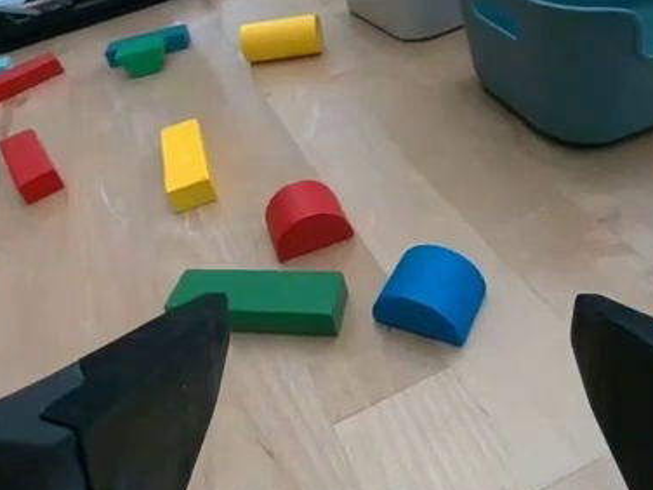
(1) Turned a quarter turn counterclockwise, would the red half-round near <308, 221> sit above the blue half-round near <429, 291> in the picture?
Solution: no
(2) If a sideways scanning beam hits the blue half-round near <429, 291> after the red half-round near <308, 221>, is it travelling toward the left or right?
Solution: right
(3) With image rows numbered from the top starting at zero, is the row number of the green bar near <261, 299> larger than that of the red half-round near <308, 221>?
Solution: yes
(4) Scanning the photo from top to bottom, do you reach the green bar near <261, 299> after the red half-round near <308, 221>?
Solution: yes
